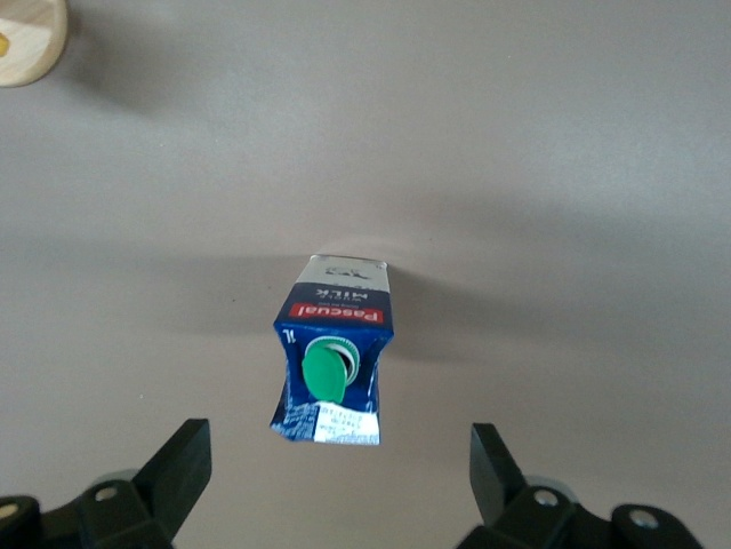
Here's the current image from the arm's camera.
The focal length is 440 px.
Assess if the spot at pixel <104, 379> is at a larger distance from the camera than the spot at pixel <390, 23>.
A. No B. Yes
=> B
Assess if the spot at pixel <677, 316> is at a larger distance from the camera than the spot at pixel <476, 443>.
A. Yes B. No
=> A
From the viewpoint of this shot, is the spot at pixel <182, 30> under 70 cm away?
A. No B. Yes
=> B
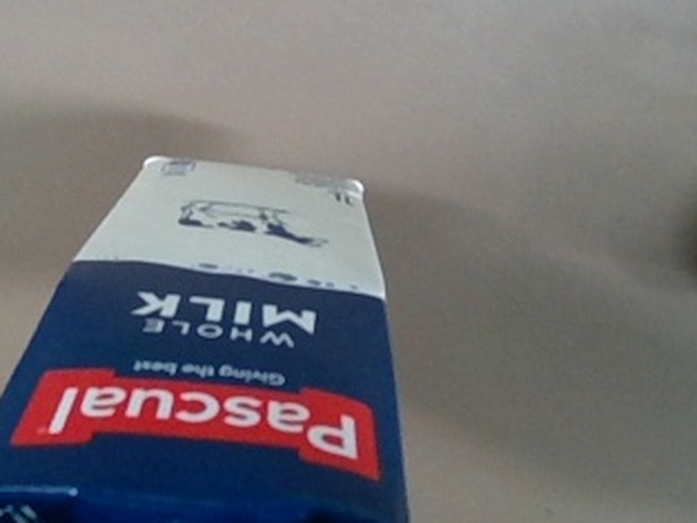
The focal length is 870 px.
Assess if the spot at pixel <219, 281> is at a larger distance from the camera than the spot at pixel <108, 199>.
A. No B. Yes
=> A
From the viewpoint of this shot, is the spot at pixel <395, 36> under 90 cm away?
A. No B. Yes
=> B
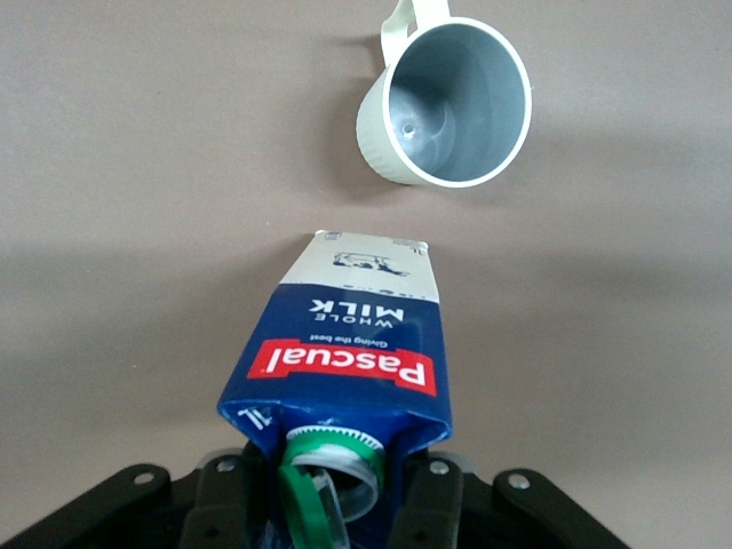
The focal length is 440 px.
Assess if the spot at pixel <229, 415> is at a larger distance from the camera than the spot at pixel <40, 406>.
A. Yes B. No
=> B
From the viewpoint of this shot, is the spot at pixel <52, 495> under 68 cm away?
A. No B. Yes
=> B
